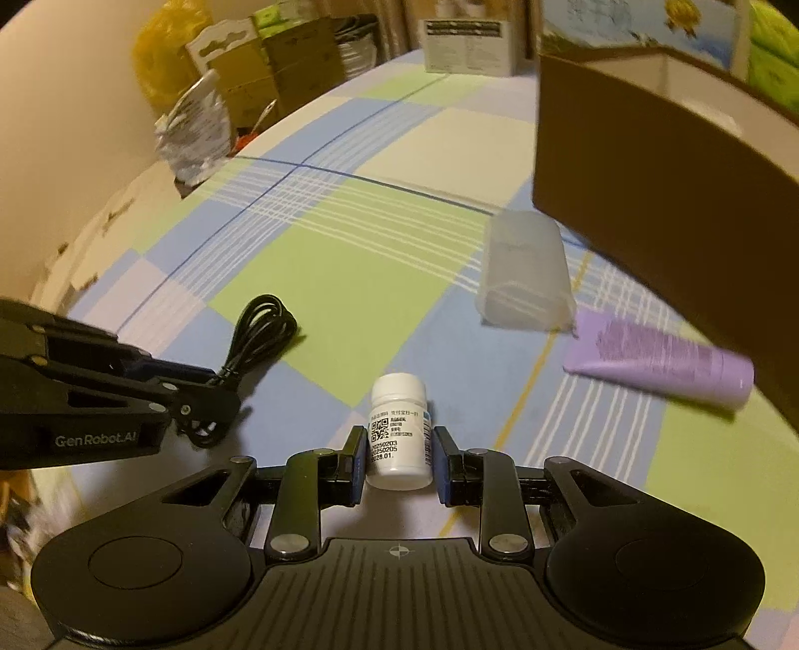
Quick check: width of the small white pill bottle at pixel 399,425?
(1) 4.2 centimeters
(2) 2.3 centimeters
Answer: (2)
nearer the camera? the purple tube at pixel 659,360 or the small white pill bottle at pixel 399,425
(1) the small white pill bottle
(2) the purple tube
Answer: (1)
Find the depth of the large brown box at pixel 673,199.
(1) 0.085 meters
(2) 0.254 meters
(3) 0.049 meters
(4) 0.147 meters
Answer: (4)
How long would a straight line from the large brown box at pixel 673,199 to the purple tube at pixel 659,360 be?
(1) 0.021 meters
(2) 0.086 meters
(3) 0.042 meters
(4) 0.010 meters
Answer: (2)
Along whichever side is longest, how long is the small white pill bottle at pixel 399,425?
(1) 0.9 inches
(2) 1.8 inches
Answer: (2)
